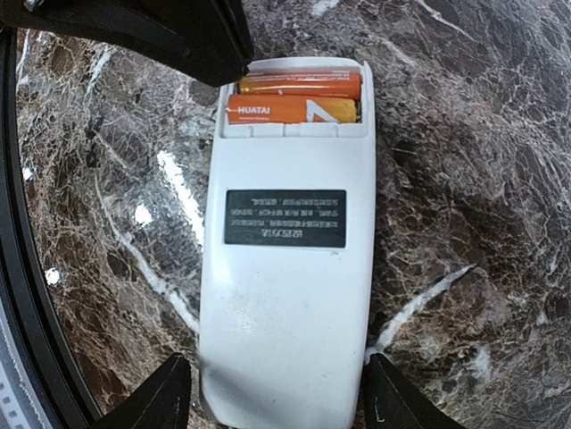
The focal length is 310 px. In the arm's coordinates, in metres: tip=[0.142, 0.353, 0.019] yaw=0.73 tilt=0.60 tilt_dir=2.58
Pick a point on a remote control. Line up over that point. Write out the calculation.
Remote control: pixel (285, 304)
Spot straight below the gripper: (278, 371)
Error right in the image ~ 0.005 m
Error up in the image ~ 0.025 m
Image right, in the arm's axes = (cos(yaw), sin(yaw)) = (cos(0.73), sin(0.73)) = (0.745, 0.667)
Image up, in the arm's axes = (-sin(yaw), cos(yaw)) = (-0.667, 0.745)
Move = error right * image right + error up * image up = 0.005 * (0.745, 0.667) + 0.025 * (-0.667, 0.745) = (-0.013, 0.022) m
Target = tip + move = (0.142, 0.353) + (-0.013, 0.022) = (0.129, 0.375) m
Distance to move = sqrt((-0.013)**2 + 0.022**2) = 0.026 m
Lined up before the move (within 0.02 m)? 0.026 >= 0.02, so no
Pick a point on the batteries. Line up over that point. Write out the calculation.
Batteries: pixel (299, 98)
Spot straight below the gripper: (278, 371)
Error right in the image ~ 0.009 m
Error up in the image ~ 0.090 m
Image right, in the arm's axes = (cos(yaw), sin(yaw)) = (cos(0.73), sin(0.73)) = (0.745, 0.667)
Image up, in the arm's axes = (-sin(yaw), cos(yaw)) = (-0.667, 0.745)
Move = error right * image right + error up * image up = 0.009 * (0.745, 0.667) + 0.090 * (-0.667, 0.745) = (-0.053, 0.073) m
Target = tip + move = (0.142, 0.353) + (-0.053, 0.073) = (0.089, 0.426) m
Distance to move = sqrt((-0.053)**2 + 0.073**2) = 0.090 m
Lined up before the move (within 0.02 m)? 0.090 >= 0.02, so no
